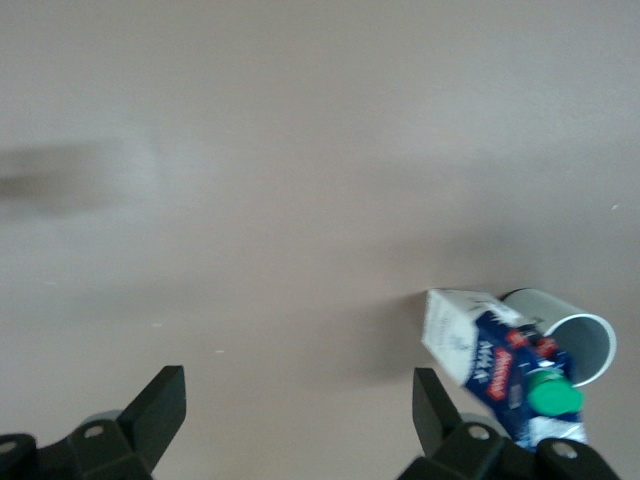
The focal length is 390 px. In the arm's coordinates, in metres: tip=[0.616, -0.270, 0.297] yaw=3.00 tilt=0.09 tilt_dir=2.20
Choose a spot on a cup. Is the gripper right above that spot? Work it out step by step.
Cup: at (581, 332)
Spot straight below the gripper: (299, 258)
Error right in the picture: about 0.319 m
Error up in the picture: about -0.084 m
Picture right, in the arm's axes = (cos(yaw), sin(yaw)) = (cos(3.00), sin(3.00)) = (-0.990, 0.141)
Picture up, in the arm's axes = (-sin(yaw), cos(yaw)) = (-0.141, -0.990)
Move = error right * picture right + error up * picture up = 0.319 * (-0.990, 0.141) + (-0.084) * (-0.141, -0.990) = (-0.304, 0.128) m
New position = tip + move = (0.616, -0.270) + (-0.304, 0.128) = (0.312, -0.142) m
Length of the move = sqrt((-0.304)^2 + 0.128^2) = 0.330 m
Lined up (within 0.02 m)? 0.330 >= 0.02, so no
